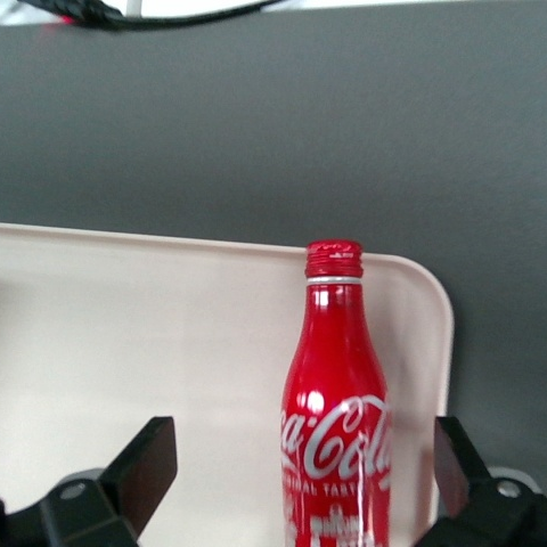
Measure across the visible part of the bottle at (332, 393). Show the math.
Physical size ~ 4.8 cm
Edge pixels: (282, 395), (385, 392)
Apparent size = sqrt((385 - 282)**2 + (395 - 392)**2) = 103 px
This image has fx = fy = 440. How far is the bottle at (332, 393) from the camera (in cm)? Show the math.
Distance from the camera = focal length * physical size / apparent size = 440 * 4.8 / 103 = 20.5 cm
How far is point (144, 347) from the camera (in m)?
0.27
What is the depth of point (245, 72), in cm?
27.6
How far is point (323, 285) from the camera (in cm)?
20.9
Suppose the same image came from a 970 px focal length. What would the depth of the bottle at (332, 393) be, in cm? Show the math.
Distance from the camera = focal length * physical size / apparent size = 970 * 4.8 / 103 = 45.2 cm
